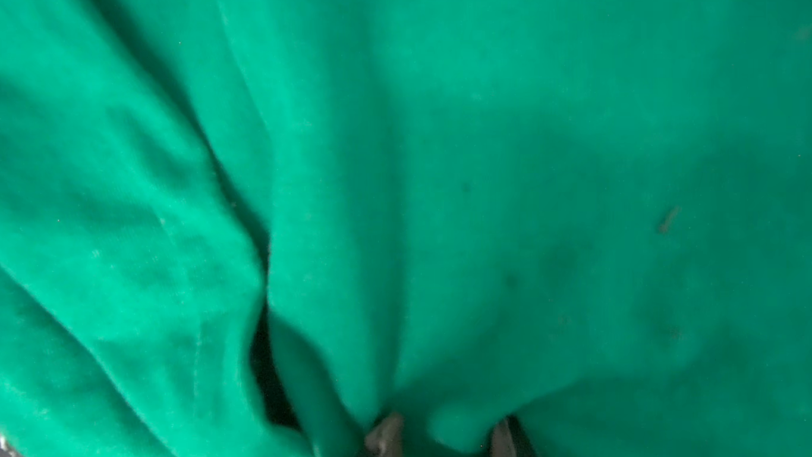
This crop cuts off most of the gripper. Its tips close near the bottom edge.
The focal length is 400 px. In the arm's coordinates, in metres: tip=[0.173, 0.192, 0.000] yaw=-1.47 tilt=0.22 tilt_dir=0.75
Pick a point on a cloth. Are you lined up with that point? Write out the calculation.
Cloth: at (449, 96)
Spot straight below the gripper: (448, 440)
Offset right in the image ≈ -0.001 m
Offset up in the image ≈ 0.073 m
Image right, in the arm's axes = (cos(yaw), sin(yaw)) = (cos(-1.47), sin(-1.47)) = (0.101, -0.995)
Image up, in the arm's axes = (-sin(yaw), cos(yaw)) = (0.995, 0.101)
Move = offset right × image right + offset up × image up = -0.001 × (0.101, -0.995) + 0.073 × (0.995, 0.101) = (0.073, 0.008) m
Goal = tip + move = (0.173, 0.192) + (0.073, 0.008) = (0.246, 0.200) m
Distance to move = √(0.073² + 0.008²) = 0.073 m
Lined up (within 0.02 m)? 0.073 ≥ 0.02, so no
